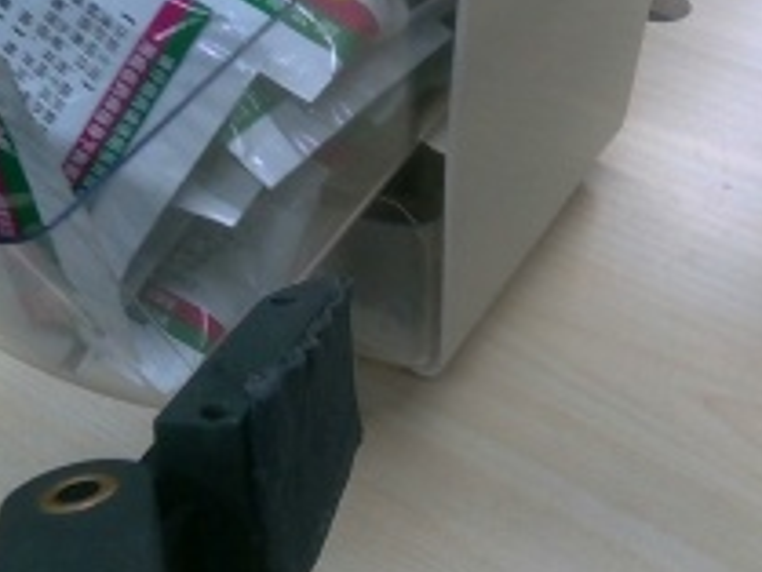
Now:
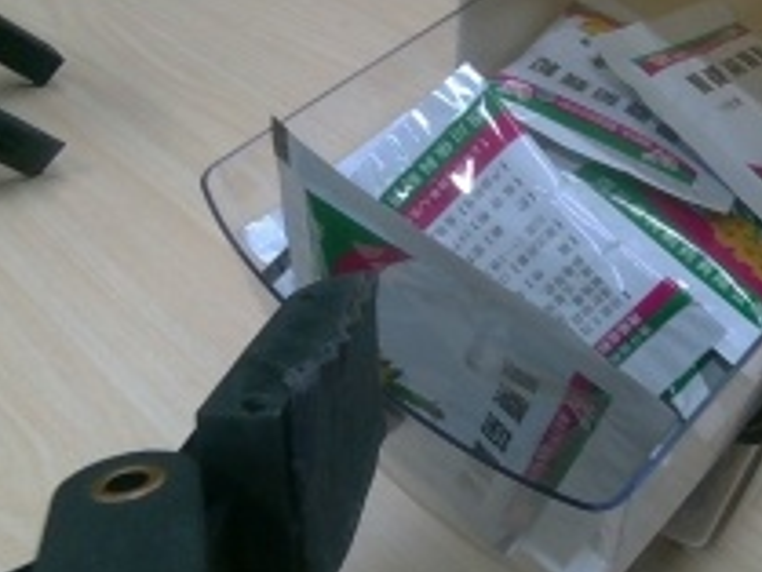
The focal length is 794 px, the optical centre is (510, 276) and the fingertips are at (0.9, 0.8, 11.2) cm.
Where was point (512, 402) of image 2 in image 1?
out of view
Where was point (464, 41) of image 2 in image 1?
out of view
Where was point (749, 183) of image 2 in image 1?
out of view
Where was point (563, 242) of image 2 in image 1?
out of view
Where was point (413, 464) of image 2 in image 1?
out of view
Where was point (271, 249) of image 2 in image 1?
out of view
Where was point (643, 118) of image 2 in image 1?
out of view
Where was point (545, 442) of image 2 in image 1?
out of view
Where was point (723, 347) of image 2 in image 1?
[281, 75]
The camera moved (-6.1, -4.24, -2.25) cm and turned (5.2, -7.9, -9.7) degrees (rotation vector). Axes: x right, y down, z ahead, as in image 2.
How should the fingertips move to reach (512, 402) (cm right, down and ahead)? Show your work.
Match in image 1: out of view, so can't triangulate
Estimated depth: about 14.3 cm
Right of the camera = (x - centre x) * depth / focal length = (512 - 510) * 14.3 / 794 = 0.0 cm
Down from the camera = (y - centre y) * depth / focal length = (402 - 276) * 14.3 / 794 = 2.3 cm
From the fingertips = (right, down, depth) - fingertips = (0.0, 2.3, 14.3) - (0.9, 0.8, 11.2) = (-0.9, 1.5, 3.1) cm
Between the fingers? no
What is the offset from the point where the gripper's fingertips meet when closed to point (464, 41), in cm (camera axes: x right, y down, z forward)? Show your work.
Match in image 1: out of view, so can't triangulate
Estimated depth: about 22.0 cm
Right of the camera = (x - centre x) * depth / focal length = (464 - 510) * 22.0 / 794 = -1.3 cm
Down from the camera = (y - centre y) * depth / focal length = (41 - 276) * 22.0 / 794 = -6.5 cm
From the fingertips = (right, down, depth) - fingertips = (-1.3, -6.5, 22.0) - (0.9, 0.8, 11.2) = (-2.2, -7.3, 10.8) cm
Between the fingers? no
